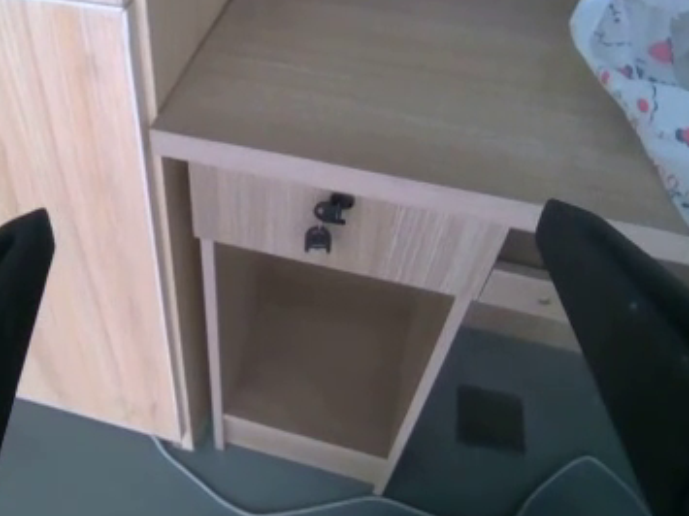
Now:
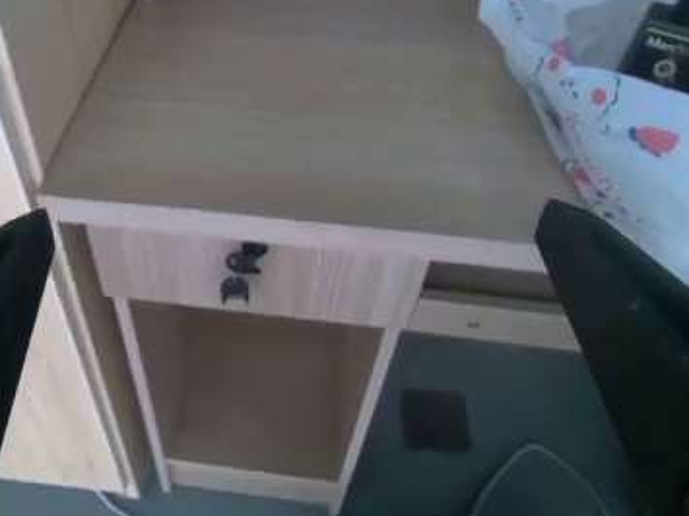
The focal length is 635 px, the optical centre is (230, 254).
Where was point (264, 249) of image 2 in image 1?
[351, 201]
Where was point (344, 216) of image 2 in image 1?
[430, 176]
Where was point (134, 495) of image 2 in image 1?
[189, 447]
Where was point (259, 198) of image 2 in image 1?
[351, 152]
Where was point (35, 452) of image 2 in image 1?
[105, 387]
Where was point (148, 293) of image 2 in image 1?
[235, 237]
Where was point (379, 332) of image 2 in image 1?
[448, 302]
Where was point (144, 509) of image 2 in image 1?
[197, 462]
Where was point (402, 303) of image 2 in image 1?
[476, 271]
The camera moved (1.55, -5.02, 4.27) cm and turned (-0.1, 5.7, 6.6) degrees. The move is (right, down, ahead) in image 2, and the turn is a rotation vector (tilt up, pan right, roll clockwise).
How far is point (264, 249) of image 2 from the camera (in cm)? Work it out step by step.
Match in image 1: (351, 201)
Lens distortion: small
Corrected for the turn = (351, 201) rotated by (0.1, -5.7, -6.6) degrees = (280, 191)
Shift in y = 191 − 249 = -58 px
Pixels from centre = 191 − 254 = -63 px
Depth = (focal length × move down − pixels from centre × move ahead) ÷ shift = (635 × (-5.02) − (-63) × 4.27) ÷ (-58) = (-3187.7 − (-269.01)) ÷ (-58) = -2918.69 ÷ (-58) = 50.3 cm
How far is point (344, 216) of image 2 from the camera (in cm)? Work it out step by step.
Match in image 1: (430, 176)
Lens distortion: small
Corrected for the turn = (430, 176) rotated by (0.1, -5.7, -6.6) degrees = (353, 158)
Shift in y = 158 − 216 = -58 px
Pixels from centre = 158 − 254 = -96 px
Depth = (focal length × move down − pixels from centre × move ahead) ÷ shift = (635 × (-5.02) − (-96) × 4.27) ÷ (-58) = (-3187.7 − (-409.92)) ÷ (-58) = -2777.78 ÷ (-58) = 47.9 cm
